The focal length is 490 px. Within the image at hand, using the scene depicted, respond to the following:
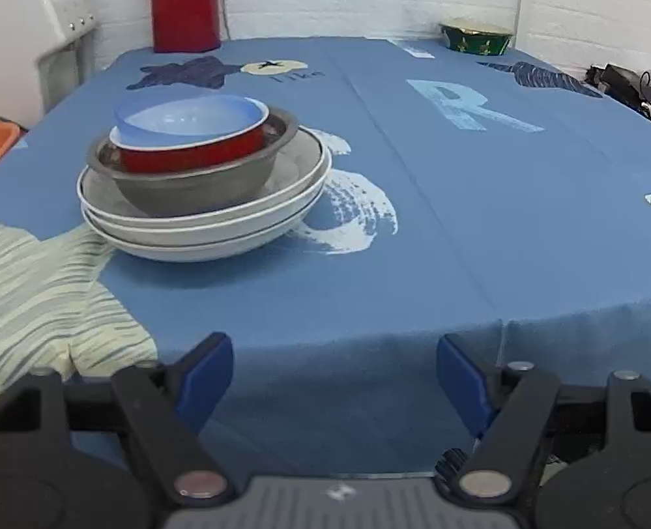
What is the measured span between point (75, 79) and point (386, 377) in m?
0.98

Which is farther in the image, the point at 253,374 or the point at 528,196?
the point at 528,196

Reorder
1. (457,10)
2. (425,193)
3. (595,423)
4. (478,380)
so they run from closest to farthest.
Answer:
(595,423) → (478,380) → (425,193) → (457,10)

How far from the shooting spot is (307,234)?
34.4 cm

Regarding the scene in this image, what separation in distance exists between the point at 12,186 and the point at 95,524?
1.498 feet

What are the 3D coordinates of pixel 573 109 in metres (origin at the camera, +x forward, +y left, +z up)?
(0.619, -0.363, 0.222)

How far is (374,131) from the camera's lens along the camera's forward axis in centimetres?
50.6

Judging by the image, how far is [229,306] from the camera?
0.28 m

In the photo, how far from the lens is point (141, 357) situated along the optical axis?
0.814 ft

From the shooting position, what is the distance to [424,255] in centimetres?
32.6

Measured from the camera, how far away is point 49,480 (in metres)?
0.06

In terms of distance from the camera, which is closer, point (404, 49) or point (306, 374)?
point (306, 374)

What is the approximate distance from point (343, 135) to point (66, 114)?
14.92 inches

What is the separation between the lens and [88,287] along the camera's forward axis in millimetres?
288

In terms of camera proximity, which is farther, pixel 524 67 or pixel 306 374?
pixel 524 67

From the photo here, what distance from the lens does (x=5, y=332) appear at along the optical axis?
249 millimetres

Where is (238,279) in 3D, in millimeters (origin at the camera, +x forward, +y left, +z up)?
(300, 54, -10)

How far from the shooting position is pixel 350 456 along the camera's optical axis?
0.962 feet

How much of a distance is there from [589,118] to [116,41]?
93.9 centimetres

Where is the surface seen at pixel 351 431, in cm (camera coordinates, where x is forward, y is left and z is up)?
(28.4, -1.5, -10.2)

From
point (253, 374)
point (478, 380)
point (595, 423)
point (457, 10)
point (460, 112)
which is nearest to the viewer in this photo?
point (595, 423)

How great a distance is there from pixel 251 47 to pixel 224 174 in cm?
70.5

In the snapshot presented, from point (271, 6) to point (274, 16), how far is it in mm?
23
